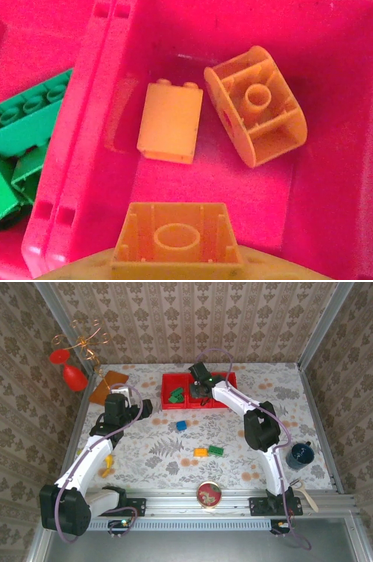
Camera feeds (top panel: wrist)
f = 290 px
From the fingertips, the nearer of the green bricks located at [2, 149] and the flat orange brick located at [170, 121] is the flat orange brick.
